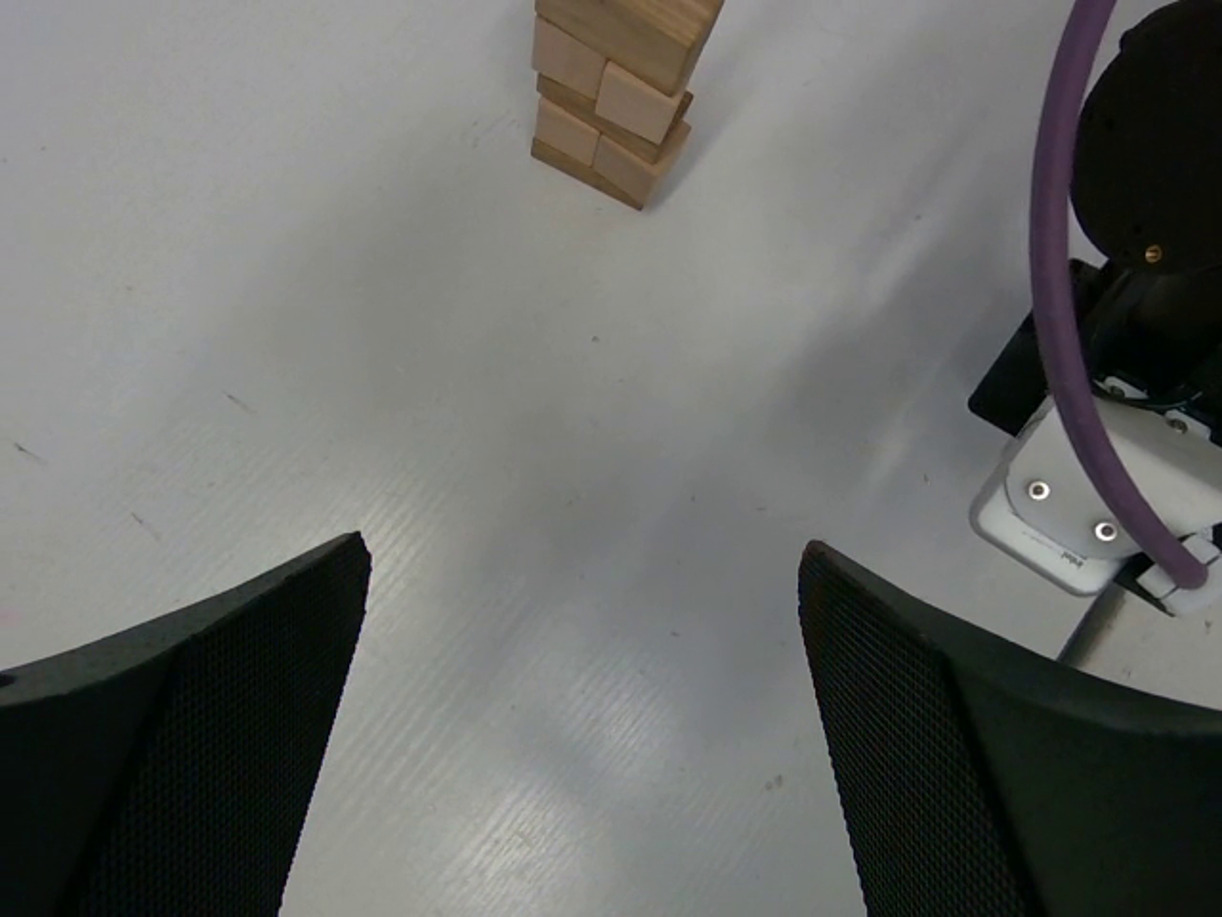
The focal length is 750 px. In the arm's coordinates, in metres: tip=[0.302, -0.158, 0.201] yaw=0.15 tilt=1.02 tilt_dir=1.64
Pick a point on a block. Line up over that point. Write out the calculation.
Block: pixel (562, 58)
Going straight down, the gripper lands at: (541, 557)
Offset right in the picture: about 0.000 m
Offset up in the picture: about 0.188 m
Picture right, in the arm's axes = (cos(yaw), sin(yaw)) = (cos(0.15), sin(0.15)) = (0.989, 0.149)
Picture up, in the arm's axes = (-sin(yaw), cos(yaw)) = (-0.149, 0.989)
Move = offset right * picture right + offset up * picture up = 0.000 * (0.989, 0.149) + 0.188 * (-0.149, 0.989) = (-0.028, 0.186) m
Goal = tip + move = (0.302, -0.158) + (-0.028, 0.186) = (0.274, 0.028) m
Distance to move = sqrt((-0.028)^2 + 0.186^2) = 0.188 m
Lined up to begin with (within 0.02 m)? 0.188 >= 0.02, so no
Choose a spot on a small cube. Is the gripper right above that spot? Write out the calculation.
Small cube: pixel (558, 128)
Going straight down, the gripper lands at: (541, 557)
Offset right in the picture: about 0.001 m
Offset up in the picture: about 0.187 m
Picture right, in the arm's axes = (cos(yaw), sin(yaw)) = (cos(0.15), sin(0.15)) = (0.989, 0.149)
Picture up, in the arm's axes = (-sin(yaw), cos(yaw)) = (-0.149, 0.989)
Move = offset right * picture right + offset up * picture up = 0.001 * (0.989, 0.149) + 0.187 * (-0.149, 0.989) = (-0.027, 0.185) m
Goal = tip + move = (0.302, -0.158) + (-0.027, 0.185) = (0.275, 0.027) m
Distance to move = sqrt((-0.027)^2 + 0.185^2) = 0.187 m
Lined up (within 0.02 m)? 0.187 >= 0.02, so no
